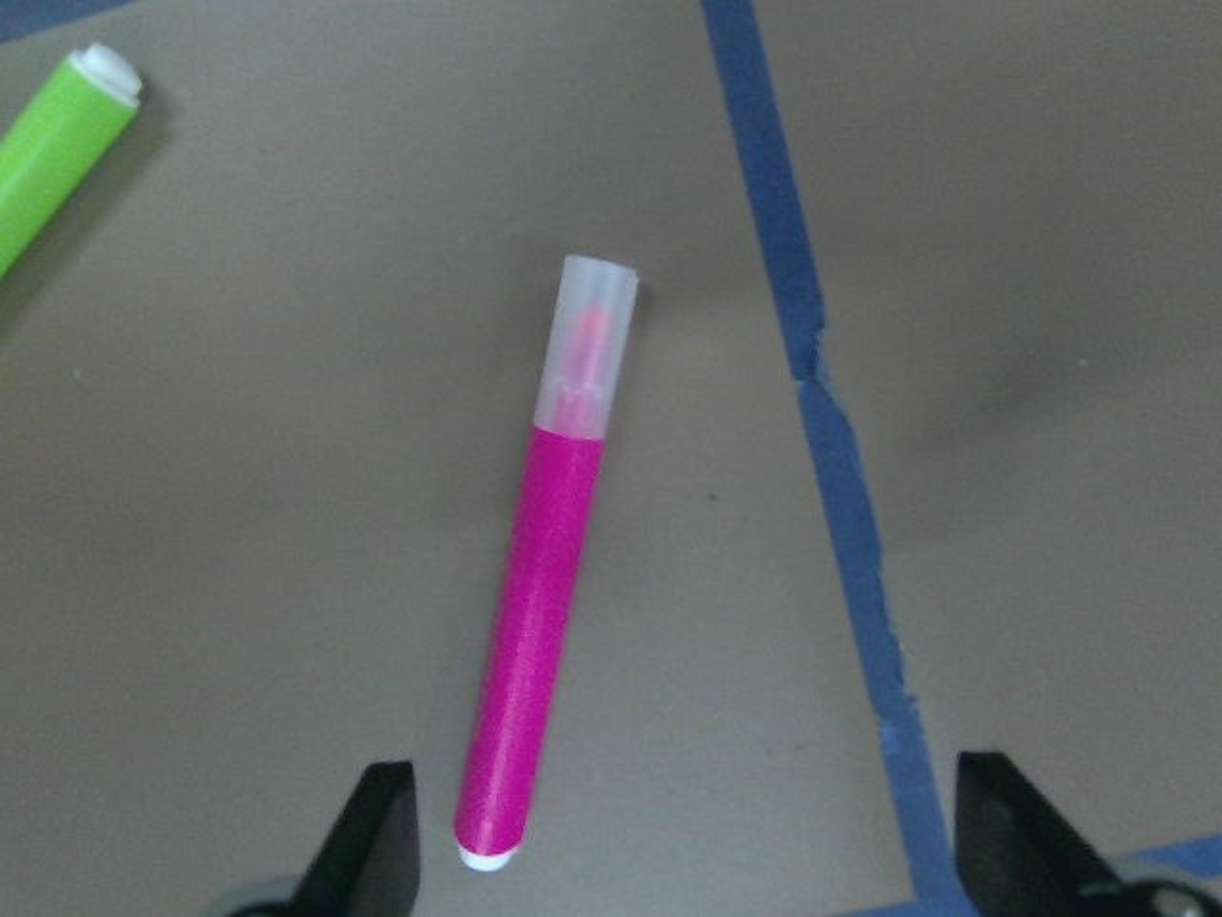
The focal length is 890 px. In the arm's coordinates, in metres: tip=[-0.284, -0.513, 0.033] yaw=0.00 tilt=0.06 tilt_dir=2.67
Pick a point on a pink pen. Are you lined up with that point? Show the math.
Pink pen: at (596, 300)
Where the gripper would land: (678, 709)
Gap right in the picture ≈ -0.014 m
Gap up in the picture ≈ 0.087 m
Picture right, in the arm's axes = (cos(yaw), sin(yaw)) = (cos(0.00), sin(0.00)) = (1.000, 0.000)
Picture up, in the arm's axes = (-sin(yaw), cos(yaw)) = (0.000, 1.000)
Move = gap right × picture right + gap up × picture up = -0.014 × (1.000, 0.000) + 0.087 × (0.000, 1.000) = (-0.014, 0.087) m
Target = tip + move = (-0.284, -0.513) + (-0.014, 0.087) = (-0.298, -0.426) m
Length of the move = √((-0.014)² + 0.087²) = 0.088 m
Lined up (within 0.02 m)? 0.088 ≥ 0.02, so no
